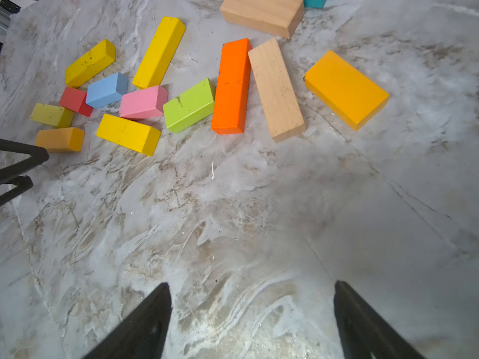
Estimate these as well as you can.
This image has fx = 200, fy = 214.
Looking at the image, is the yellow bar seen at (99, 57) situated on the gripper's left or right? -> left
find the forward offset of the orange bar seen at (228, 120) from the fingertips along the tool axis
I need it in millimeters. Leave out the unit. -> 127
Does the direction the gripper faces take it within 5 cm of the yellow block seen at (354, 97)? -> No
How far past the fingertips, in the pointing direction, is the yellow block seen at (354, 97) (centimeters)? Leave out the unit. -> 10
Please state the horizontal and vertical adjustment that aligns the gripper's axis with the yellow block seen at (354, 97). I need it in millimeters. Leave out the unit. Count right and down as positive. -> [74, -71]
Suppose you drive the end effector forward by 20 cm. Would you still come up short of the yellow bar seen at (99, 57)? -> Yes
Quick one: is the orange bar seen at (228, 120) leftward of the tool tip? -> Yes
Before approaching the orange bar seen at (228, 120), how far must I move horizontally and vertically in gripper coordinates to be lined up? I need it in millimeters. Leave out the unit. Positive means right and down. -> [-25, -49]
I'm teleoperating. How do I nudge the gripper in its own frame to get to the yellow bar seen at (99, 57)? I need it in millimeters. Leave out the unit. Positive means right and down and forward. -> [-227, -104, 270]
